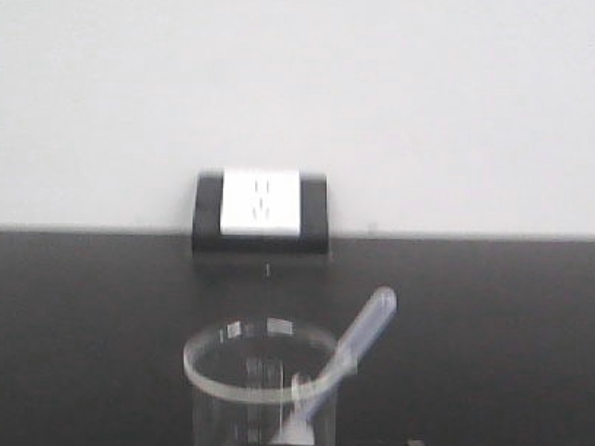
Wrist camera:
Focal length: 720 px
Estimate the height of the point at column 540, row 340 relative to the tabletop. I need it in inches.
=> 0.0
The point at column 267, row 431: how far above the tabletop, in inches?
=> 3.4
